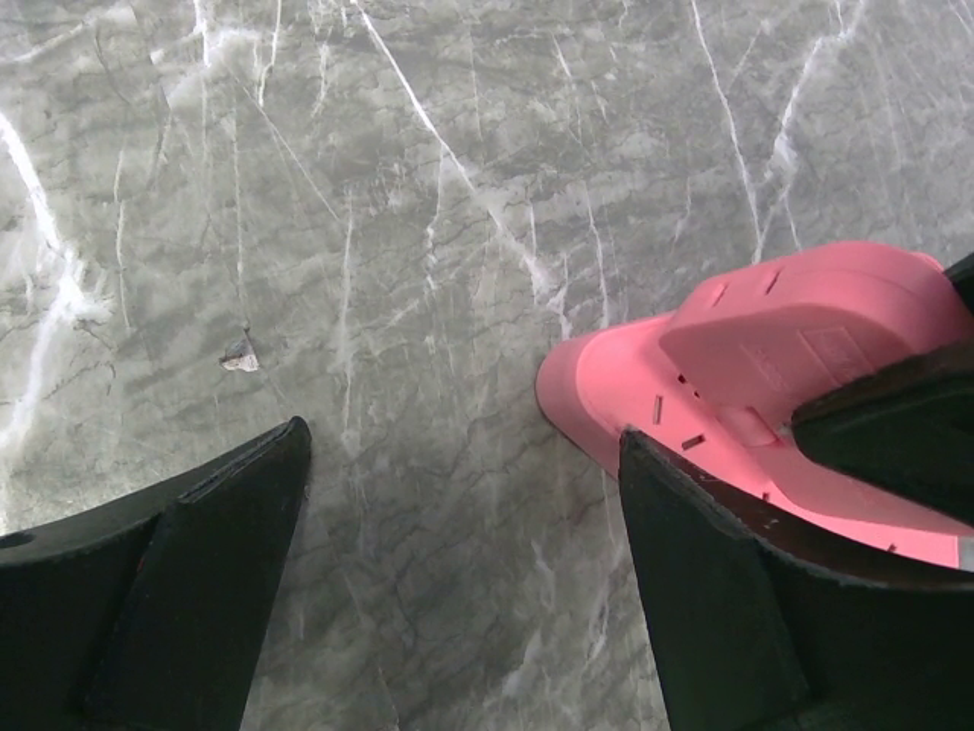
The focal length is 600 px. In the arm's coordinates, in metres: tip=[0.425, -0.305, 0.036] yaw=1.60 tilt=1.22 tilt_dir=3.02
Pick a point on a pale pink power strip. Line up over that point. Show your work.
Pale pink power strip: pixel (708, 376)
Where the gripper would land: (437, 452)
Gap right in the image ≈ 0.042 m
Gap up in the image ≈ 0.010 m
Image right, in the arm's axes = (cos(yaw), sin(yaw)) = (cos(1.60), sin(1.60)) = (-0.029, 1.000)
Image up, in the arm's axes = (-sin(yaw), cos(yaw)) = (-1.000, -0.029)
Move = gap right · image right + gap up · image up = 0.042 · (-0.029, 1.000) + 0.010 · (-1.000, -0.029) = (-0.011, 0.042) m
New position = tip + move = (0.425, -0.305) + (-0.011, 0.042) = (0.414, -0.263) m
Distance to move = √((-0.011)² + 0.042²) = 0.043 m
Lined up before moving (within 0.02 m)? 0.043 ≥ 0.02, so no
